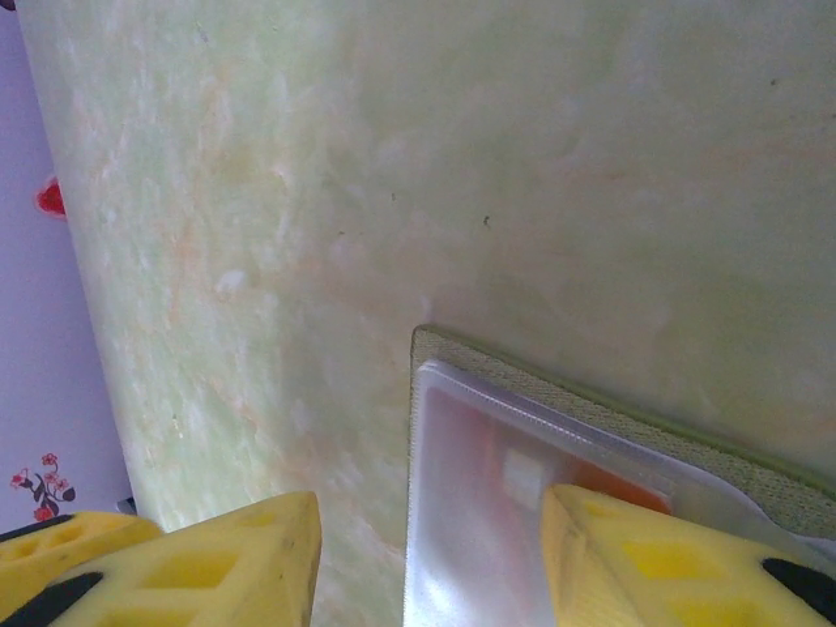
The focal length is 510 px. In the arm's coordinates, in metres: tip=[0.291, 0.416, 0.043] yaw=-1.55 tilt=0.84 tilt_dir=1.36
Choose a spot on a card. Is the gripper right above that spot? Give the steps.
Card: at (486, 502)
Going straight down, the gripper lands at: (513, 463)
Offset right in the image ≈ -0.007 m
Offset up in the image ≈ -0.014 m
Image right, in the arm's axes = (cos(yaw), sin(yaw)) = (cos(-1.55), sin(-1.55)) = (0.021, -1.000)
Image up, in the arm's axes = (-sin(yaw), cos(yaw)) = (1.000, 0.021)
Move = offset right × image right + offset up × image up = -0.007 × (0.021, -1.000) + (-0.014) × (1.000, 0.021) = (-0.014, 0.007) m
Goal = tip + move = (0.291, 0.416) + (-0.014, 0.007) = (0.277, 0.423) m
Distance to move = √((-0.014)² + 0.007²) = 0.016 m
Lined up (within 0.02 m)? 0.016 < 0.02, so yes
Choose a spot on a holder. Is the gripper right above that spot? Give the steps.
Holder: at (588, 393)
Going straight down, the gripper lands at: (513, 463)
Offset right in the image ≈ 0.014 m
Offset up in the image ≈ 0.020 m
Image right, in the arm's axes = (cos(yaw), sin(yaw)) = (cos(-1.55), sin(-1.55)) = (0.021, -1.000)
Image up, in the arm's axes = (-sin(yaw), cos(yaw)) = (1.000, 0.021)
Move = offset right × image right + offset up × image up = 0.014 × (0.021, -1.000) + 0.020 × (1.000, 0.021) = (0.020, -0.014) m
Goal = tip + move = (0.291, 0.416) + (0.020, -0.014) = (0.311, 0.402) m
Distance to move = √(0.020² + (-0.014)²) = 0.024 m
Lined up (within 0.02 m)? 0.024 ≥ 0.02, so no
